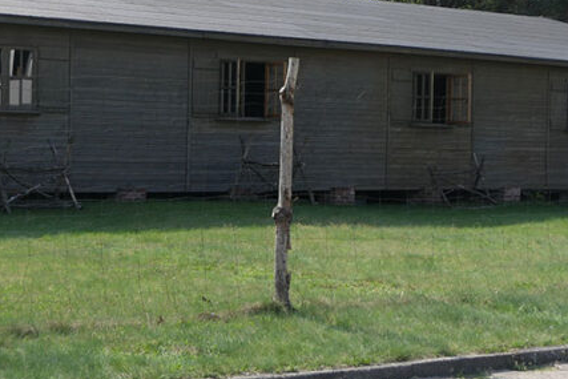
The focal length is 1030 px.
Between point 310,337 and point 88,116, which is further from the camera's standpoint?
point 88,116

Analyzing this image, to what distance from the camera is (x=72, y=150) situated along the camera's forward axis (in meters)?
17.9

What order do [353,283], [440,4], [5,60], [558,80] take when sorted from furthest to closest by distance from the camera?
[440,4]
[558,80]
[5,60]
[353,283]

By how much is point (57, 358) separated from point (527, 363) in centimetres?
334

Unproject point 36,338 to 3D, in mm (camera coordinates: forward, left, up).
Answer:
(6925, 1695, -1025)

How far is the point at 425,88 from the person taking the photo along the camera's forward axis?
2349cm

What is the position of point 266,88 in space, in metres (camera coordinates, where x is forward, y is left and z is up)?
(20.73, 0.36, 2.03)

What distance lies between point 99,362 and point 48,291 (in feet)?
8.55

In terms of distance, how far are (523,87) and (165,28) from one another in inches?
393

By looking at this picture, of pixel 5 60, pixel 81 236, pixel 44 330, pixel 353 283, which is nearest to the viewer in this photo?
pixel 44 330

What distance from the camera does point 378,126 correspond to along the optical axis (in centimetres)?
2229

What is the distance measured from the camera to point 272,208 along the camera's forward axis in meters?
19.0

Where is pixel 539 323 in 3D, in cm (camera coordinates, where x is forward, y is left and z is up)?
(857, -202, -107)

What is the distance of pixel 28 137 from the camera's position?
17.4 meters

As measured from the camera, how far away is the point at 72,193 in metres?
16.6

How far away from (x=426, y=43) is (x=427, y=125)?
5.88 ft

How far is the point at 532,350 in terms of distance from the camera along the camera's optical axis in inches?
302

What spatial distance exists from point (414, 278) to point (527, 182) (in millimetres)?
14874

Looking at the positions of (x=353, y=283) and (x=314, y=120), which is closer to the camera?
(x=353, y=283)

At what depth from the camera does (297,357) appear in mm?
6834

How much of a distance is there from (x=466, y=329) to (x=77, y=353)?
3138 mm

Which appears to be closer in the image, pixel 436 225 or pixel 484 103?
pixel 436 225

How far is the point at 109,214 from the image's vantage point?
53.9 ft
